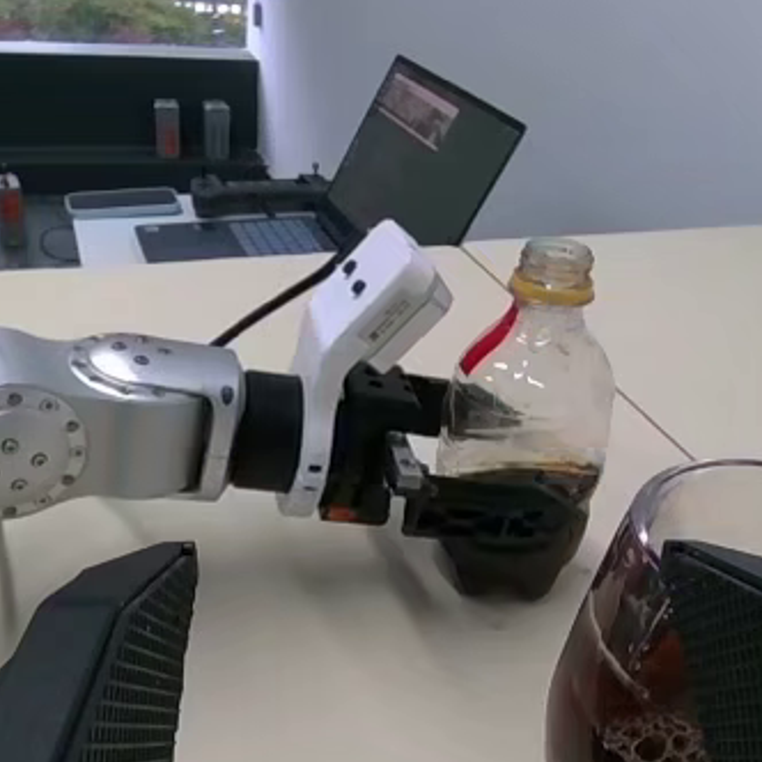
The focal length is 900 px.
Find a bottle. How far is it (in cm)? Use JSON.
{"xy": [529, 402], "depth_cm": 34.5}
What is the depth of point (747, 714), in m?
0.09
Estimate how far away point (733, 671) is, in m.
0.09
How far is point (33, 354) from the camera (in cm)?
30.9
